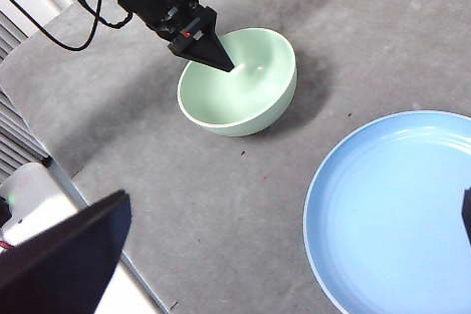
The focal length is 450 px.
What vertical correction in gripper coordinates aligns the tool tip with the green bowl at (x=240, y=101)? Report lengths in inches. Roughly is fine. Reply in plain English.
Go 5 inches down.

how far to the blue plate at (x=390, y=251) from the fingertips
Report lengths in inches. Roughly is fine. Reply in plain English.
11 inches.

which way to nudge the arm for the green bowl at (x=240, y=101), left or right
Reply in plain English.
Left, I think.

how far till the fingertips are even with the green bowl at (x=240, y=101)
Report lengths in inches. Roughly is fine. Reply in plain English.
Roughly 15 inches.

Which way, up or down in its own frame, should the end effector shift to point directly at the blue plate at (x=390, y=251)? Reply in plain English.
You'd move down.

